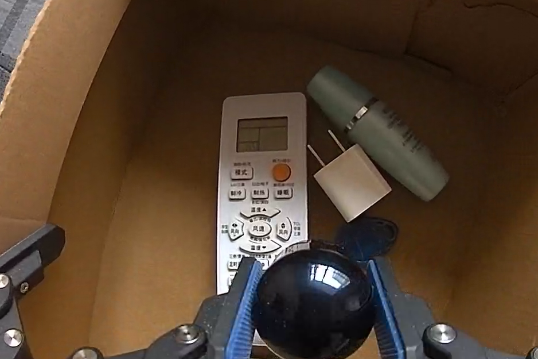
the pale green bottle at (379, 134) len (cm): 8.8
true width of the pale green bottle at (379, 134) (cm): 2.4
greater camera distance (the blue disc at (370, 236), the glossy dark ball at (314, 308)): blue disc
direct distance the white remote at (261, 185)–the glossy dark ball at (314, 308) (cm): 9.8
